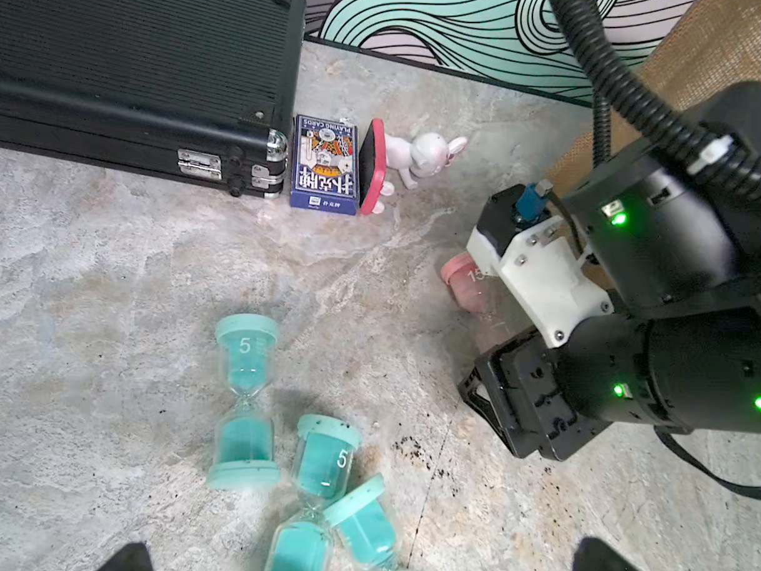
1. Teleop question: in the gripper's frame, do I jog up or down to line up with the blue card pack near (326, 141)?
up
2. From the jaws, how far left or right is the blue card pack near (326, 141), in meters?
0.032 meters left
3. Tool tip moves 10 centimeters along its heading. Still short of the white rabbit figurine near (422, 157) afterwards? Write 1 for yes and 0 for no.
1
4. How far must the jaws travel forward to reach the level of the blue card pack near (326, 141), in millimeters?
~351 millimeters
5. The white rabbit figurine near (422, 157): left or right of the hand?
right
